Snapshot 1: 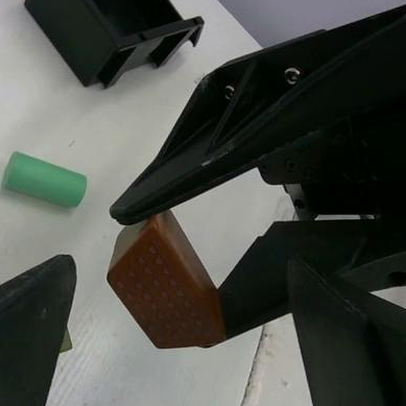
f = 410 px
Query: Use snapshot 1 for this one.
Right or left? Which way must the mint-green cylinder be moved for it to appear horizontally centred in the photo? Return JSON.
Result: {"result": "right"}
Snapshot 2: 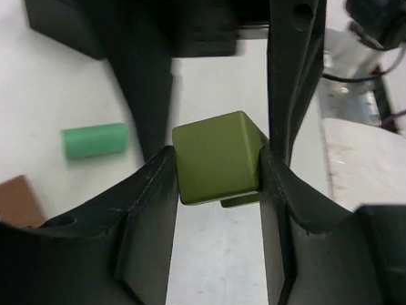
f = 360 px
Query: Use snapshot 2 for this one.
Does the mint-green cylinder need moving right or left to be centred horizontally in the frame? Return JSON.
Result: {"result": "right"}
